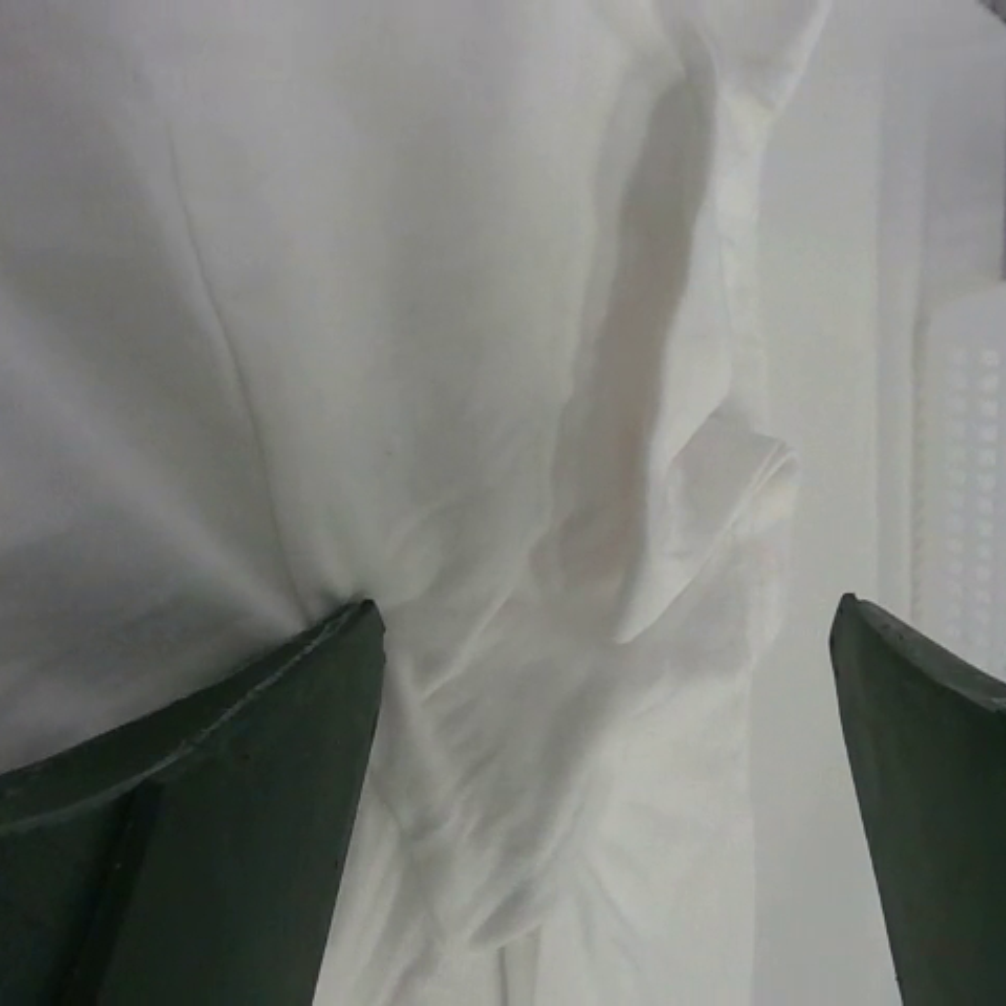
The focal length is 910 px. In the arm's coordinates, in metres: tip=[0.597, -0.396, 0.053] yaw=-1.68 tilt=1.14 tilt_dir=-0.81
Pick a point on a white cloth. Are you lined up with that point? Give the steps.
White cloth: pixel (233, 298)
Spot straight below the gripper: (483, 598)
Offset right in the picture ≈ -0.047 m
Offset up in the picture ≈ 0.049 m
Picture right, in the arm's axes = (cos(yaw), sin(yaw)) = (cos(-1.68), sin(-1.68)) = (-0.109, -0.994)
Picture up, in the arm's axes = (-sin(yaw), cos(yaw)) = (0.994, -0.109)
Move = offset right × picture right + offset up × picture up = -0.047 × (-0.109, -0.994) + 0.049 × (0.994, -0.109) = (0.054, 0.041) m
Goal = tip + move = (0.597, -0.396) + (0.054, 0.041) = (0.651, -0.355) m
Length of the move = √(0.054² + 0.041²) = 0.068 m
Lined up (within 0.02 m)? 0.068 ≥ 0.02, so no
